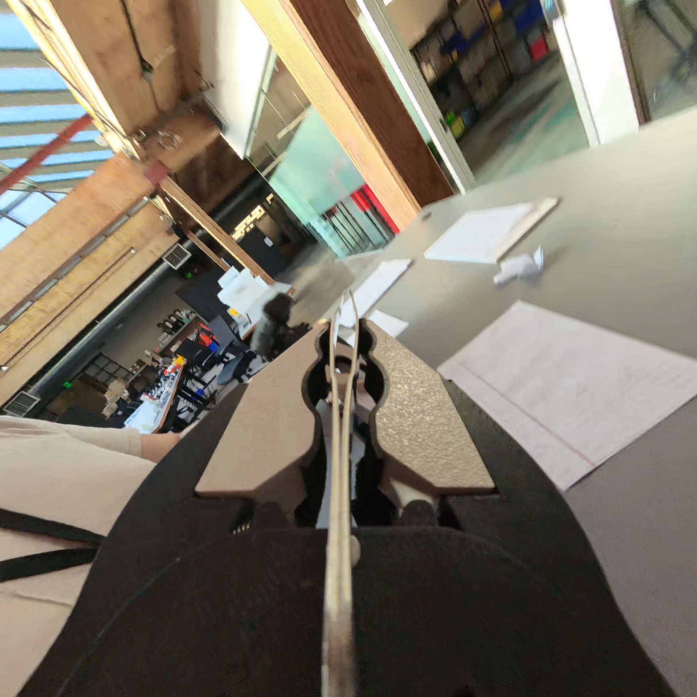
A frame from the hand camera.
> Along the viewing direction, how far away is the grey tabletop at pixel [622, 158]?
403 millimeters.
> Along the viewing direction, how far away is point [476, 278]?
440 millimeters.
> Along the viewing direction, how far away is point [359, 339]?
125 millimeters.
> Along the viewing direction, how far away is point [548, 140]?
3154 millimeters.
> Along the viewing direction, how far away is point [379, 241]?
4633 millimeters.
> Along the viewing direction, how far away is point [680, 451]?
176 millimeters.
